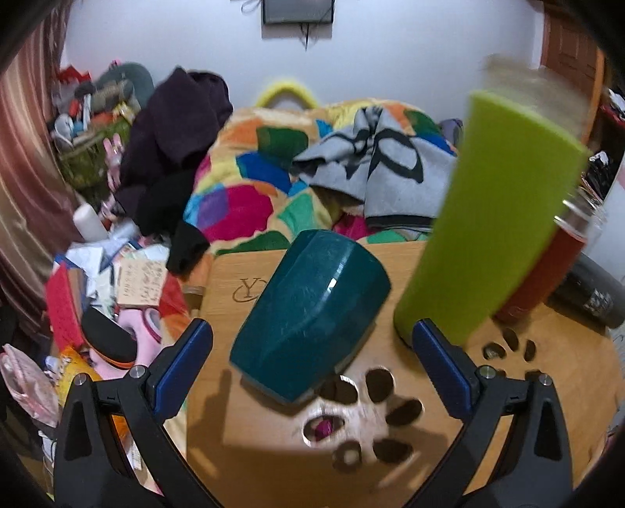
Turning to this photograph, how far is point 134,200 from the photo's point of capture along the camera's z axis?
1.798 feet

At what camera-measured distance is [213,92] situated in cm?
62.3

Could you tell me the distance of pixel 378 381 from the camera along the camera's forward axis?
141 mm

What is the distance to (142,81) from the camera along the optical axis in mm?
908

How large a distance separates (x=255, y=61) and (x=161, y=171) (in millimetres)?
1049

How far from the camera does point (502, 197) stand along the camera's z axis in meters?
0.07

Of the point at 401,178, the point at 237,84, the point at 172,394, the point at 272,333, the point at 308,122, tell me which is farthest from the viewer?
the point at 237,84

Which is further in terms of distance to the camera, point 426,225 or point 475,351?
point 426,225

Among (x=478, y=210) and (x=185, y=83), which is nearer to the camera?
(x=478, y=210)

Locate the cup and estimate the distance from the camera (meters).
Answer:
(309, 317), 0.106 meters

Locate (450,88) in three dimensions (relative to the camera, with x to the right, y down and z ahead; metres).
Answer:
(1.030, -1.228, 1.263)

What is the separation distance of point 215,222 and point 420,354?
0.36 metres

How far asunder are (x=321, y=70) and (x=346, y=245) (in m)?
1.56

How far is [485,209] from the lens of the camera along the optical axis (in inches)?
3.02

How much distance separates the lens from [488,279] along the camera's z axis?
0.09 m

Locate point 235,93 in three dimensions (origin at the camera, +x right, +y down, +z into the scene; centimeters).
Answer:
(-49.8, -102.0, 123.9)

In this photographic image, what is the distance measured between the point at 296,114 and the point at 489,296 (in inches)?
32.43

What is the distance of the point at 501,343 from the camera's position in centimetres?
14.8
